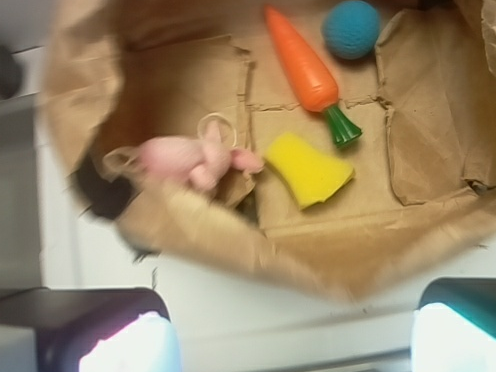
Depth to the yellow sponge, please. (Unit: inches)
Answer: 8.8 in
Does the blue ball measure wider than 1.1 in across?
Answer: yes
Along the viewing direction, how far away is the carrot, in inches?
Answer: 9.1 in
